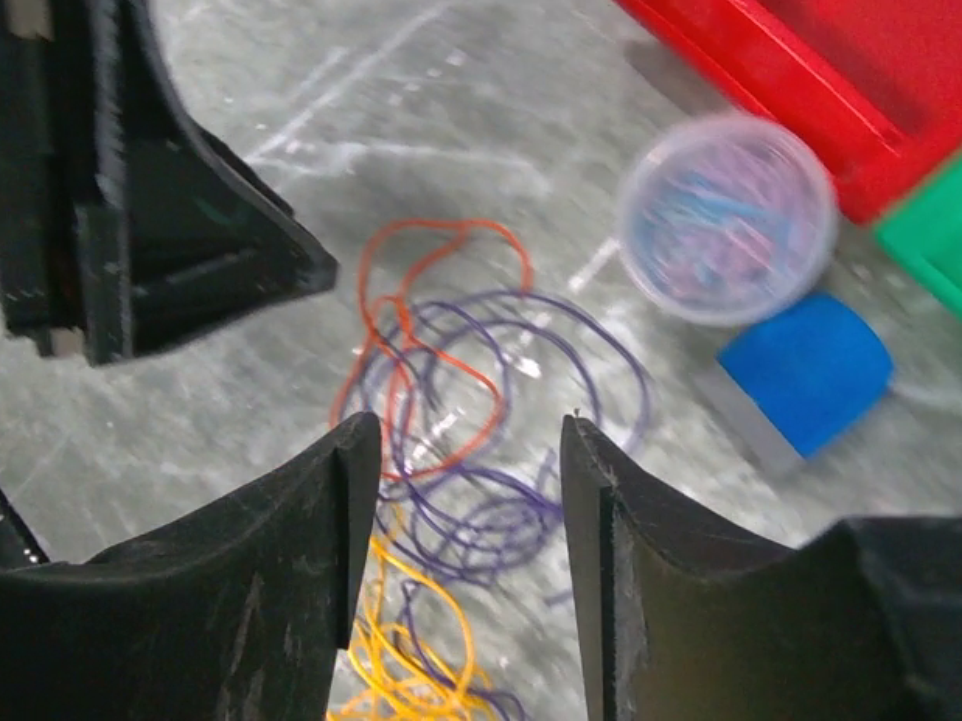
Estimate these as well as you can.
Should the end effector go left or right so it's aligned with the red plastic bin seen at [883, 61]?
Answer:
Right.
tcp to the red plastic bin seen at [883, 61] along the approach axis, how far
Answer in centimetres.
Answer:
~13.4 centimeters.
